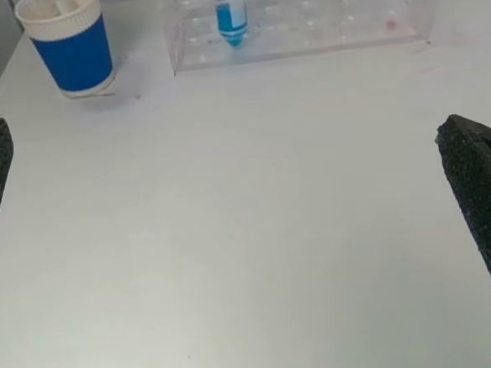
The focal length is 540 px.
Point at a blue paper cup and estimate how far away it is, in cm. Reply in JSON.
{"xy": [69, 37], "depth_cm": 48.5}
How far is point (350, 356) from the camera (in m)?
0.296
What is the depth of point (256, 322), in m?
0.323
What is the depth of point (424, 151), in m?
0.394
